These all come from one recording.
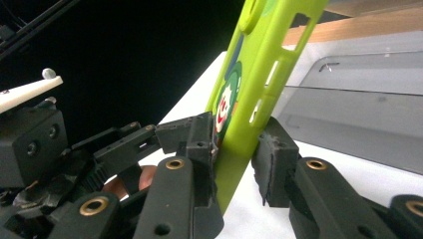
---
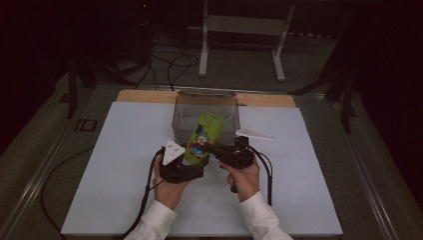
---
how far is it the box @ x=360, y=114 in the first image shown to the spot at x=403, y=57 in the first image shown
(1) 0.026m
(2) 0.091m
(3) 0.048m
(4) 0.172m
(4)

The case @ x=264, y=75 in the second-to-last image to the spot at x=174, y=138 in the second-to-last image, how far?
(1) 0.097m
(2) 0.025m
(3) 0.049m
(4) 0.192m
(1)

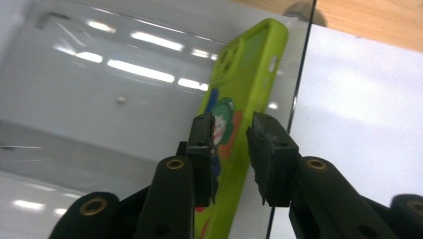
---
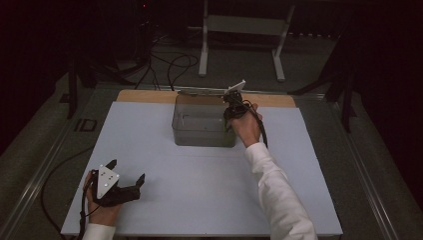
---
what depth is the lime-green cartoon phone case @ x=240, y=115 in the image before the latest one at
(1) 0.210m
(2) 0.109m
(2)

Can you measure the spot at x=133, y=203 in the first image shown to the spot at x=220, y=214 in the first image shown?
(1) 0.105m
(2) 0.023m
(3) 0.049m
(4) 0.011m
(3)

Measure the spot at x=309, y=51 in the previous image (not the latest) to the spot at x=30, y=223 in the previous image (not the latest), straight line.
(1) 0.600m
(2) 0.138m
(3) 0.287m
(3)

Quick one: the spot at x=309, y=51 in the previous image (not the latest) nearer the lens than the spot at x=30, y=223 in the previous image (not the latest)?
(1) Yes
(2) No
(2)

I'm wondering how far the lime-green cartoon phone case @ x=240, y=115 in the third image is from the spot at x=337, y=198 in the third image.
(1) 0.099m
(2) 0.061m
(2)

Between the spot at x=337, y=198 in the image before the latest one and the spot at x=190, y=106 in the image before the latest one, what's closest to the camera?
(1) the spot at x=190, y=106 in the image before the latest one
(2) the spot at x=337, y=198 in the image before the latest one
(2)

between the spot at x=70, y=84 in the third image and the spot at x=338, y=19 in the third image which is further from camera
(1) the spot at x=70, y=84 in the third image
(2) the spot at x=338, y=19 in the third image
(2)

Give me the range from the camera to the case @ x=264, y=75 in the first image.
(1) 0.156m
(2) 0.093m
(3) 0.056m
(2)

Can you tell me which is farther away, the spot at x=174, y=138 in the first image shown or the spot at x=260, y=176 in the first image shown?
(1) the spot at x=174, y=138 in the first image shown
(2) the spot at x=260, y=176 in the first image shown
(1)

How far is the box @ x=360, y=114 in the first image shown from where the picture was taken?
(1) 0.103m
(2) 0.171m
(2)

